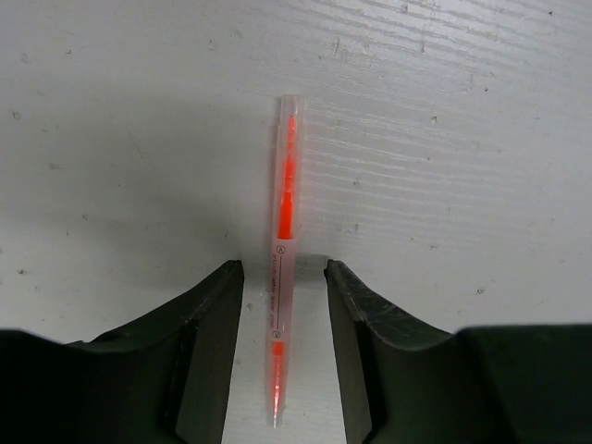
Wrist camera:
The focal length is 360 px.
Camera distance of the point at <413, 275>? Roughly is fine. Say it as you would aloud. Sixteen centimetres.
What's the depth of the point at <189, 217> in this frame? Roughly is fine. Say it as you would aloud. Fourteen centimetres.
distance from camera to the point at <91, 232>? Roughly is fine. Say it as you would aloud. Fourteen centimetres.
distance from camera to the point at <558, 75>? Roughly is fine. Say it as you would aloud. Thirteen centimetres.
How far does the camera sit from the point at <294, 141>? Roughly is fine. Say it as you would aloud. Thirteen centimetres.
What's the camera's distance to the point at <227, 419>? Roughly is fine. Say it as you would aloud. Eighteen centimetres.
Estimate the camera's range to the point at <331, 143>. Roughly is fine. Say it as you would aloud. Thirteen centimetres.
